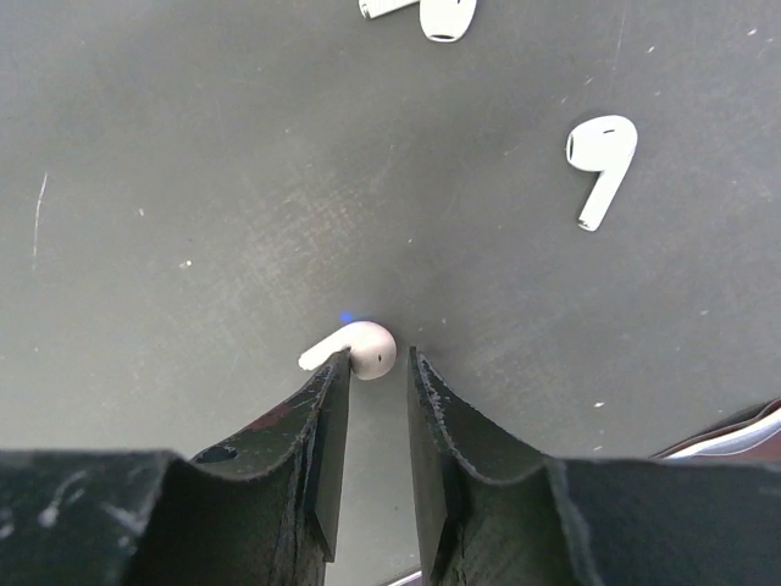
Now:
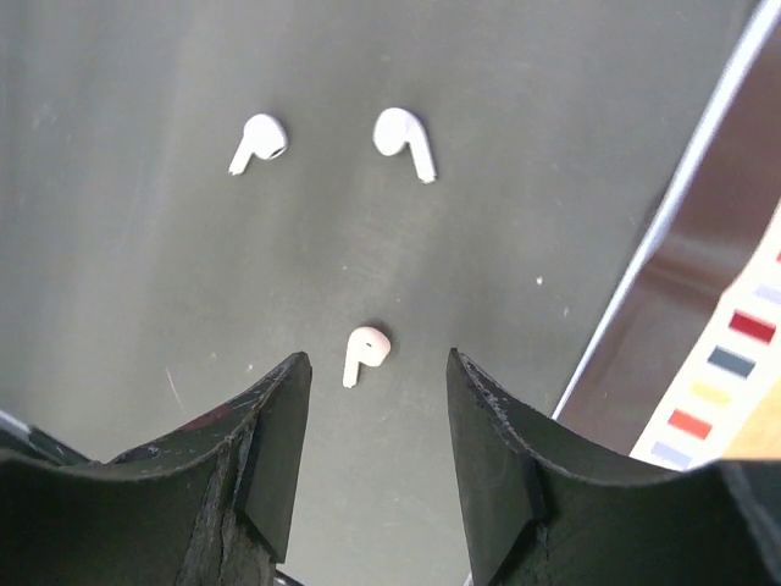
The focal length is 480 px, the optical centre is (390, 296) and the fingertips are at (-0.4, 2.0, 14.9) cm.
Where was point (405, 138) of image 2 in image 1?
[605, 167]
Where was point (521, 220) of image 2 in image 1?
[632, 338]
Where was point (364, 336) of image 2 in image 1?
[368, 332]
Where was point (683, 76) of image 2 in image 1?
out of view
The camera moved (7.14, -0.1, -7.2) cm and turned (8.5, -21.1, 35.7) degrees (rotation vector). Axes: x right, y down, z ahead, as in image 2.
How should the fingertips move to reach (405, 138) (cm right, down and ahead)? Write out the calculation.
In image 1: (605, 167)
Lens distortion: small
Without the rotation = (605, 167) rotated by (-8.5, 21.1, -35.7) degrees = (708, 41)
Shift in x = 708 - 405 = 303 px
Pixels from centre = 708 - 390 = 318 px
Depth = (focal length * move right - pixels from centre * move ahead) / shift = (480 * 7.14 - 318 * (-7.2)) / 303 = (3427.2 - (-2289.6)) / 303 = 5716.8 / 303 = 18.9 cm
Right of the camera = (x - centre x) * depth / focal length = (405 - 390) * 18.9 / 480 = 0.6 cm
Down from the camera = (y - centre y) * depth / focal length = (138 - 296) * 18.9 / 480 = -6.2 cm
From the fingertips = (right, down, depth) - fingertips = (0.6, -6.2, 18.9) - (-0.4, 2.0, 14.9) = (1.0, -8.2, 4.0) cm
Is that point where the fingertips would close? no
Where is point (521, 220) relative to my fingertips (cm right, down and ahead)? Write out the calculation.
In image 1: (632, 338)
Lens distortion: small
Without the rotation = (632, 338) rotated by (-8.5, 21.1, -35.7) degrees = (901, 167)
Shift in x = 901 - 521 = 380 px
Pixels from centre = 901 - 390 = 511 px
Depth = (focal length * move right - pixels from centre * move ahead) / shift = (480 * 7.14 - 511 * (-7.2)) / 380 = (3427.2 - (-3679.2)) / 380 = 7106.4 / 380 = 18.7 cm
Right of the camera = (x - centre x) * depth / focal length = (521 - 390) * 18.7 / 480 = 5.1 cm
Down from the camera = (y - centre y) * depth / focal length = (220 - 296) * 18.7 / 480 = -3.0 cm
From the fingertips = (right, down, depth) - fingertips = (5.1, -3.0, 18.7) - (-0.4, 2.0, 14.9) = (5.5, -5.0, 3.8) cm
Is that point where the fingertips would close? no
